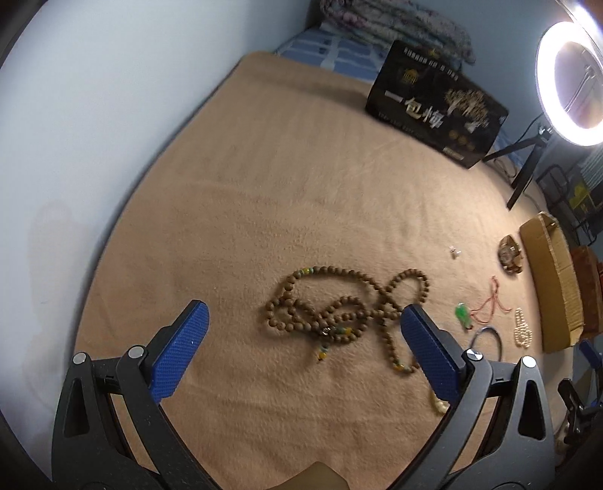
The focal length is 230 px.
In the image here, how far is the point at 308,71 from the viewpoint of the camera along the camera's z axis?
37.8 centimetres

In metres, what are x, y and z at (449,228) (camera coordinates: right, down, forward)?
(0.190, -0.012, 0.256)

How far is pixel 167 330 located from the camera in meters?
0.078

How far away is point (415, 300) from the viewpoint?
0.201 metres

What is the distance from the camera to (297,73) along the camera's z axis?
0.364 meters

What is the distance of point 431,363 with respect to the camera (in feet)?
0.234

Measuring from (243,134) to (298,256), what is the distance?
0.545ft

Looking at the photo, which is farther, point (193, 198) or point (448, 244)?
point (448, 244)

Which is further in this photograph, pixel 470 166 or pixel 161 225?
pixel 470 166

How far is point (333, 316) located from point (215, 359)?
0.099m

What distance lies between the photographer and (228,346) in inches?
6.08

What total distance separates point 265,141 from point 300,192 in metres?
0.084

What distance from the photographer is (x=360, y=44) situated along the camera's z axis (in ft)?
2.261

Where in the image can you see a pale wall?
(94, 113)

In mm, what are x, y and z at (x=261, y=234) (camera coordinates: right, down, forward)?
(-35, -3, 200)

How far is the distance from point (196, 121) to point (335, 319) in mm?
283

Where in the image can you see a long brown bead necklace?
[339,313]

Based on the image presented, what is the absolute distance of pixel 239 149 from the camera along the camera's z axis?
0.797 feet

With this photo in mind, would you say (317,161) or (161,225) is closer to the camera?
(161,225)
